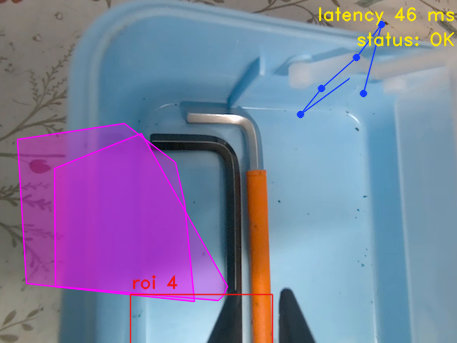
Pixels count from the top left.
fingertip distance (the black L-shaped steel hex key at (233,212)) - 5.5 centimetres.
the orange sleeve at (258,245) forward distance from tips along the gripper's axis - 4.3 centimetres.
